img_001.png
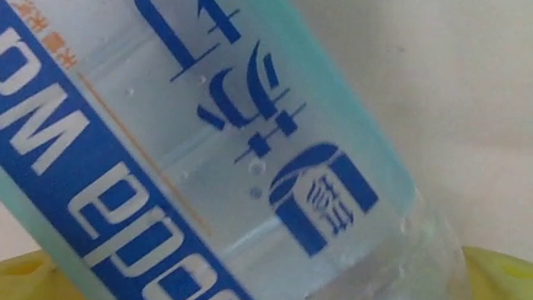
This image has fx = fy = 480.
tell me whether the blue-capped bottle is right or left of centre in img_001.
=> left
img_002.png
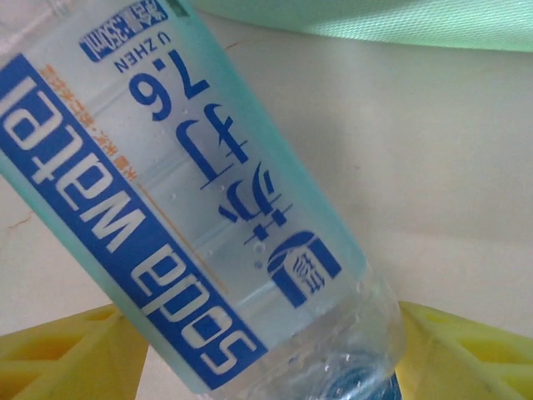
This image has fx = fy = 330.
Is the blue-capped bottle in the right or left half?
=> left
